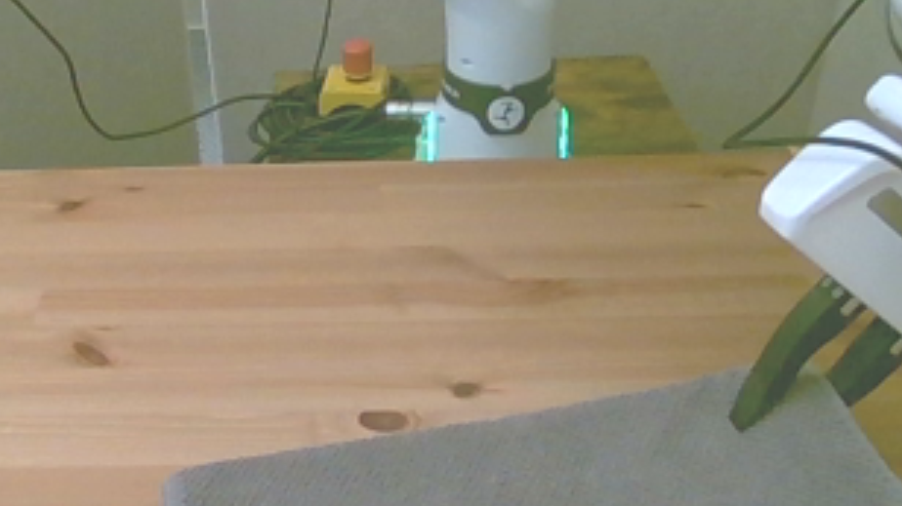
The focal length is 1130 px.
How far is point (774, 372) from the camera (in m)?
0.641
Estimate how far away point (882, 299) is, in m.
0.618
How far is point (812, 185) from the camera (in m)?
0.587
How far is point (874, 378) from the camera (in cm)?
64.9
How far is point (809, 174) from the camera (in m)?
0.593
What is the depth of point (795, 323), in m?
0.641
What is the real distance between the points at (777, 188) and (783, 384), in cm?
11.7
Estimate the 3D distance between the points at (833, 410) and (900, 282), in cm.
8.8
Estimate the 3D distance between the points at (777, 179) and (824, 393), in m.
0.137
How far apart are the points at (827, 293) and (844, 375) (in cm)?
5.9
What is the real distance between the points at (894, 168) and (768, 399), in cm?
14.9
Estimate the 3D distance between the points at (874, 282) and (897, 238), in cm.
2.7
